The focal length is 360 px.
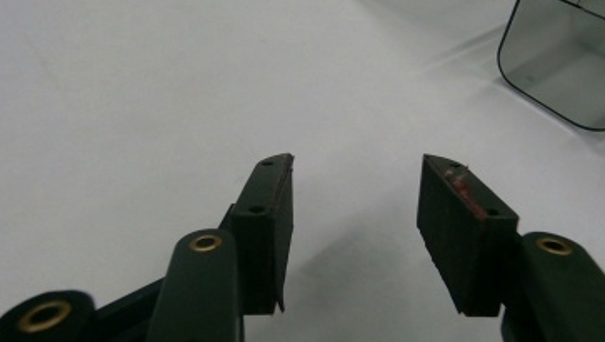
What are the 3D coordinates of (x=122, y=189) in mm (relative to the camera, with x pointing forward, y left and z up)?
(140, 68, -7)

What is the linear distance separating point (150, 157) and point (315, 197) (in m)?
0.07

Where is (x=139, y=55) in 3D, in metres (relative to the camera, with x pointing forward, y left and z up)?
(0.192, 0.086, 0.061)

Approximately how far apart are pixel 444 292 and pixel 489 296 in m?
0.05

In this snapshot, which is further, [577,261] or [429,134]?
[429,134]

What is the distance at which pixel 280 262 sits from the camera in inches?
3.17

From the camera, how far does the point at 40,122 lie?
0.16m

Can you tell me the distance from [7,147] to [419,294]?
17.2 cm

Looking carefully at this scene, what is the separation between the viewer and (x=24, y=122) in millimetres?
164

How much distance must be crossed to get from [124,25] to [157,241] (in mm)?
147

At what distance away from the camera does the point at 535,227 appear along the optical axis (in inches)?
4.86

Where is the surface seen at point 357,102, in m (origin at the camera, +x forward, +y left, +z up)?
(0.165, -0.026, 0.032)

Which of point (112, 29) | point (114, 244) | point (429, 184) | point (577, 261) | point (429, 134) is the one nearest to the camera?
point (577, 261)

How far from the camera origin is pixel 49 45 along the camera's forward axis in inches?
7.86

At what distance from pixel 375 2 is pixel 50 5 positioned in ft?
0.66

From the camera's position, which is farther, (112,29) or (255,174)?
(112,29)

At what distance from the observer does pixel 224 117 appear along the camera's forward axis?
0.16m

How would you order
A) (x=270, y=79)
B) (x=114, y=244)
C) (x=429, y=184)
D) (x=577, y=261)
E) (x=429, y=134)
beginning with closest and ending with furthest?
(x=577, y=261)
(x=429, y=184)
(x=114, y=244)
(x=429, y=134)
(x=270, y=79)

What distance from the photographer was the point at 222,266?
0.210ft

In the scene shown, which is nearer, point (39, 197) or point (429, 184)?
point (429, 184)

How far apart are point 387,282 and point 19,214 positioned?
5.22 inches

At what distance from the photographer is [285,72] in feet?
0.59

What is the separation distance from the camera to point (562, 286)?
2.06 inches
